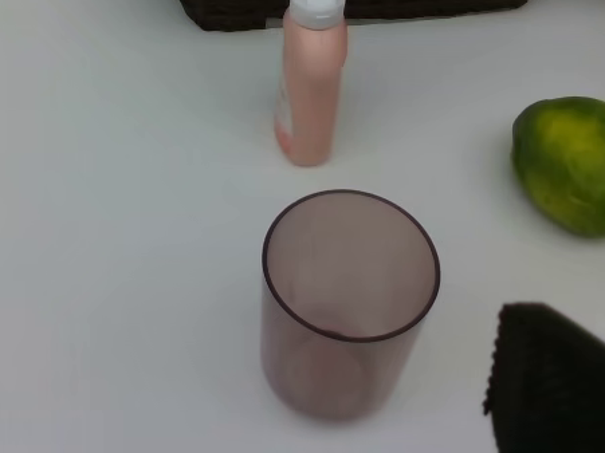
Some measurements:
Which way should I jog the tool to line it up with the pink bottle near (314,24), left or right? right
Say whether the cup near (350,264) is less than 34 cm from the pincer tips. yes
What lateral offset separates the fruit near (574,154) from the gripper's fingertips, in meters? right by 0.178
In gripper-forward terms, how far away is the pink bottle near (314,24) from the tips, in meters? 0.294
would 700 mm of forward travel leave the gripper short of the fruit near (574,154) no
